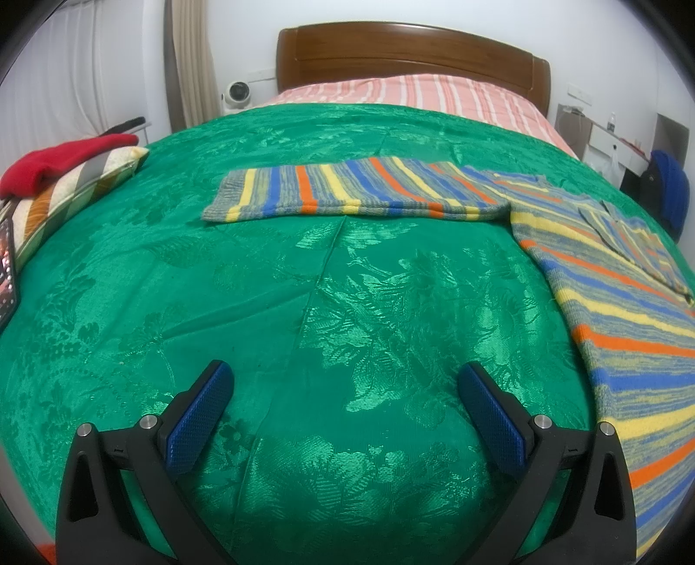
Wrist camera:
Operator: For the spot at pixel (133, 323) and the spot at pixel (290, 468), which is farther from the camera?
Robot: The spot at pixel (133, 323).
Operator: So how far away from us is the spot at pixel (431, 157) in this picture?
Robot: 316 mm.
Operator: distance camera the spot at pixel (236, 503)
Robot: 61 mm.
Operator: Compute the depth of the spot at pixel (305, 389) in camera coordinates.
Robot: 96 mm.
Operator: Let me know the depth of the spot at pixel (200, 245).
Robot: 163 mm.
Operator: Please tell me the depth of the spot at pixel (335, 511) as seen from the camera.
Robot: 63 mm.
